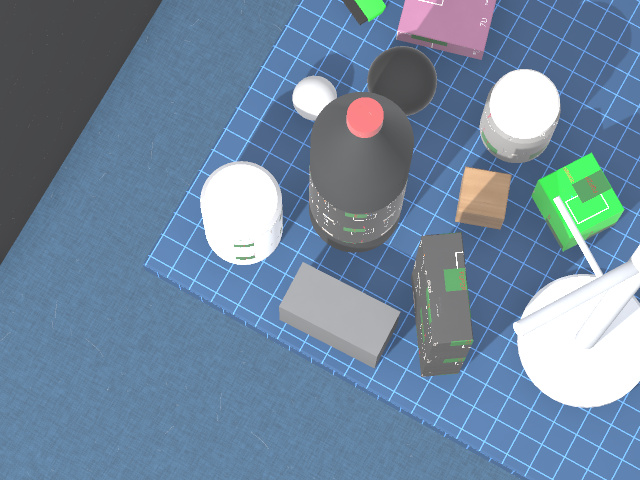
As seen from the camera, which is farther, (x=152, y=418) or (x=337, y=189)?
(x=152, y=418)

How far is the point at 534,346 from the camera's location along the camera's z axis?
1956 mm

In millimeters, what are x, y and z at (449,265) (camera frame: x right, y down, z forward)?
(112, 22, 1809)

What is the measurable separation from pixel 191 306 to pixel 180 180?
178 mm

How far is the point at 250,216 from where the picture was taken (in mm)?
1882

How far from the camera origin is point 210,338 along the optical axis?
2.833 meters

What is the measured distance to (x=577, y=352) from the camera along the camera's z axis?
195.5 centimetres

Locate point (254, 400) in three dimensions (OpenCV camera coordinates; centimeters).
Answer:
(-8.8, 21.6, 281.5)

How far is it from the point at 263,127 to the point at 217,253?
13.5 centimetres

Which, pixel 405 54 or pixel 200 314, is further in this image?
pixel 200 314

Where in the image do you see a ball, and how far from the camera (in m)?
(313, 96), 1.979 m

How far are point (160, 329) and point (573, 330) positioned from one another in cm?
98.7

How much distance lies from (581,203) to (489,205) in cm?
8.6

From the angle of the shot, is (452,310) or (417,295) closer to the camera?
(452,310)

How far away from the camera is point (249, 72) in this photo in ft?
9.579

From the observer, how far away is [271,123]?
2017mm

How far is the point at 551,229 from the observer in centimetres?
199.1

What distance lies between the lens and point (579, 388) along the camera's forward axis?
6.388 ft
